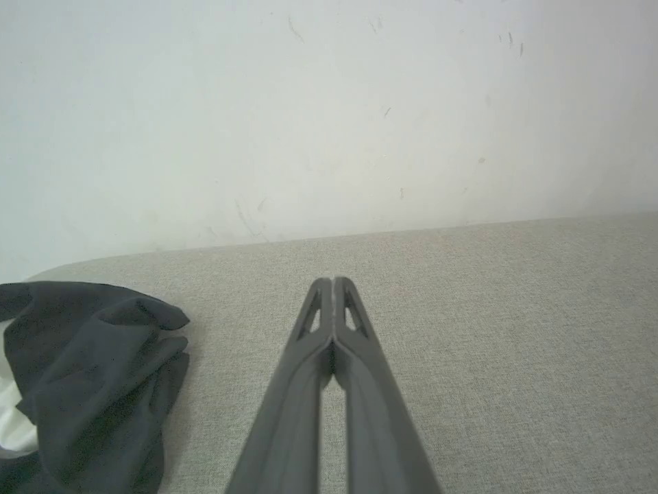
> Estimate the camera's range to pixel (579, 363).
23 cm
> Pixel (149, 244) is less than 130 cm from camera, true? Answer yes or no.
yes
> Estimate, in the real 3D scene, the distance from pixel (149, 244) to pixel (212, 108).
26 cm
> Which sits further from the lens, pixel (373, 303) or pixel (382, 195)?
pixel (382, 195)
